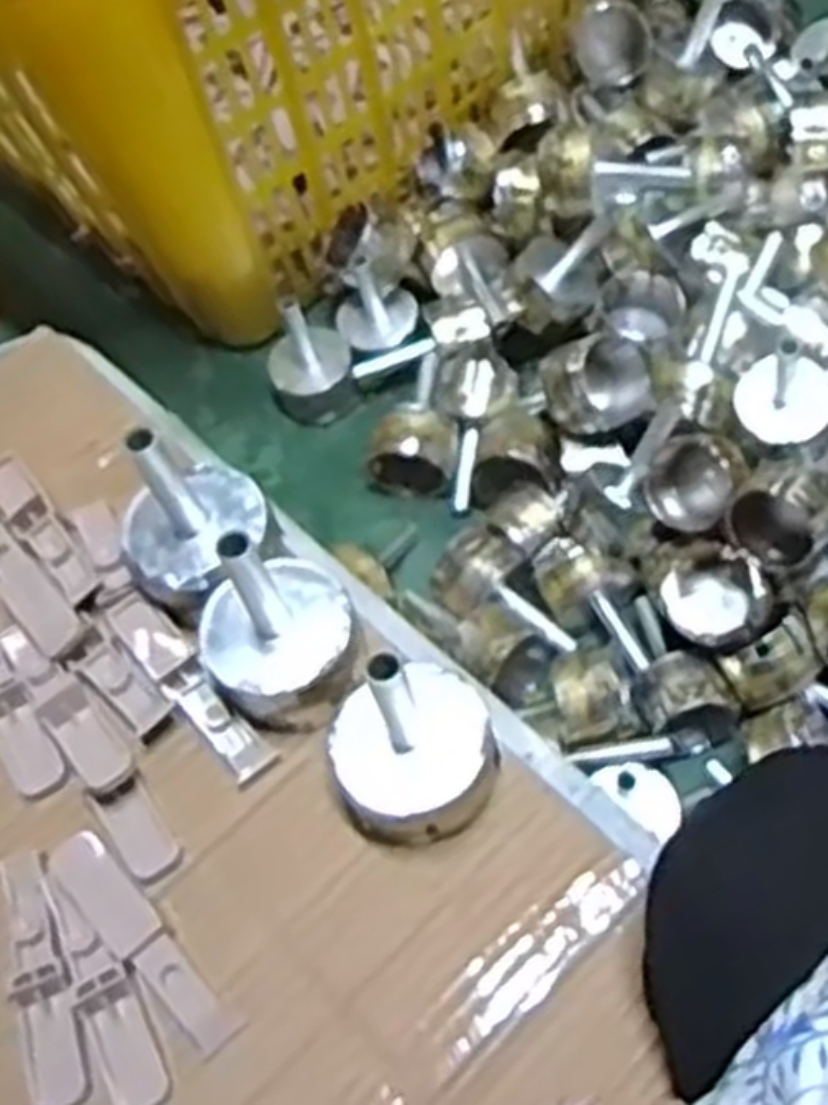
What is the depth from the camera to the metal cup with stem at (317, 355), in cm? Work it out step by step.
Opposite edges: (295, 301), (296, 421)
Real span parallel to the image plane: about 9.1 cm
Apparent span = sqrt((296 - 295)^2 + (421 - 301)^2) = 120 px
Focal length: about 1270 px
Depth = focal length * real span / apparent span = 1270 * 9.1 / 120 = 96.3 cm
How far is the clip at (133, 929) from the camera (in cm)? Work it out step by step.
Opposite edges: (63, 842), (220, 1045)
Real span parallel to the image plane: about 10.0 cm
Apparent span = sqrt((220 - 63)^2 + (1045 - 842)^2) = 257 px
Depth = focal length * real span / apparent span = 1270 * 10.0 / 257 = 49.4 cm
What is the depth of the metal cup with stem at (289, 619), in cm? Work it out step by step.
Opposite edges: (279, 556), (279, 729)
Real span parallel to the image plane: about 6.9 cm
Apparent span = 729 - 556 = 173 px
Depth = focal length * real span / apparent span = 1270 * 6.9 / 173 = 50.7 cm
